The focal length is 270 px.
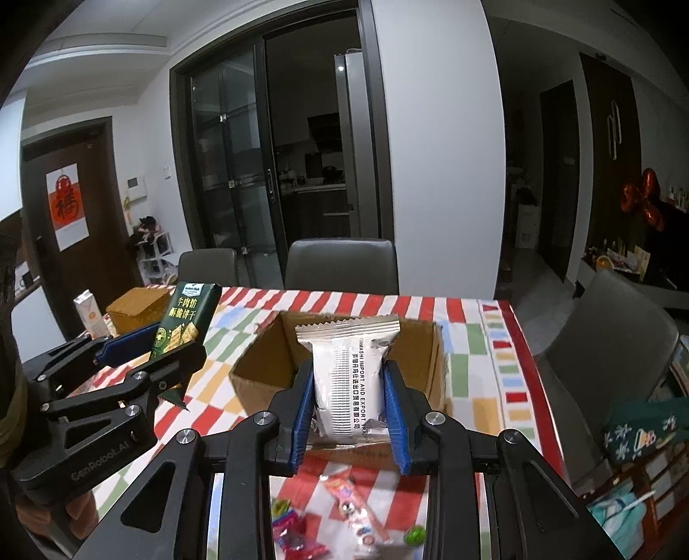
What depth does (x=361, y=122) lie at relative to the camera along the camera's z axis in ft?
4.179

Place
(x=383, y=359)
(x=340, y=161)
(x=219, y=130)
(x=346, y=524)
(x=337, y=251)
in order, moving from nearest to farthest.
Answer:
(x=383, y=359) → (x=346, y=524) → (x=337, y=251) → (x=219, y=130) → (x=340, y=161)

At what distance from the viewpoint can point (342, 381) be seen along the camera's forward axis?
99 mm

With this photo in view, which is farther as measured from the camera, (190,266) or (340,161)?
(340,161)

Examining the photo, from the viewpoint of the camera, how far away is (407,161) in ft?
3.864

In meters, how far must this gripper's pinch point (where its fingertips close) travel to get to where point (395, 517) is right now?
0.256

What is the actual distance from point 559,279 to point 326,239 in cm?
260.4

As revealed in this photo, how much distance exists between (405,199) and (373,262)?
0.648 m

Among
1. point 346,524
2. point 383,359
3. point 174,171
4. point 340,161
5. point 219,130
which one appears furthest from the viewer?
point 340,161

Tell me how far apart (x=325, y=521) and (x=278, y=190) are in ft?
5.519

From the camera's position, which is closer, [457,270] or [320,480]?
[320,480]

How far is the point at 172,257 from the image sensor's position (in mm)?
1859

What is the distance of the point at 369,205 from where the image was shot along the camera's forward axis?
1506mm

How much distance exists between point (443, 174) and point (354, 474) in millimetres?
1292

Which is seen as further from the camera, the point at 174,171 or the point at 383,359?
the point at 174,171

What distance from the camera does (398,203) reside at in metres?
1.300

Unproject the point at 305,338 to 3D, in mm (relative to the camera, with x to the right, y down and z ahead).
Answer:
(-19, 18, 116)

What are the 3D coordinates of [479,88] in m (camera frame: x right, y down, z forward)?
(0.637, -1.012, 0.867)

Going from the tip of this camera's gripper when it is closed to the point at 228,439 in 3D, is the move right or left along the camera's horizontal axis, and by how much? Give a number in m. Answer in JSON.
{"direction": "left", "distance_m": 0.037}

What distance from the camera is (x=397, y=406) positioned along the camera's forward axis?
83mm

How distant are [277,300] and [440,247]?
3.154 ft

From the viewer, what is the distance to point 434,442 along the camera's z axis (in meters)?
0.068

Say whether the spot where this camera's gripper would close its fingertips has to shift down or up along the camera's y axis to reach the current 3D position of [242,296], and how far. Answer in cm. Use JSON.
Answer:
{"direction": "up", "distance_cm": 3.8}

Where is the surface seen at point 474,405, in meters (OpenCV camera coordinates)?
(0.202, 0.174, 0.367)

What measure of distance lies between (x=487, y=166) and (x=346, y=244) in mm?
869

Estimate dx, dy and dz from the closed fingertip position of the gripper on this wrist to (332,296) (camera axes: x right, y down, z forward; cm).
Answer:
(-4.4, -3.9, 60.2)

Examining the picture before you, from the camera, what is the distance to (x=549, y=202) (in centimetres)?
235.8
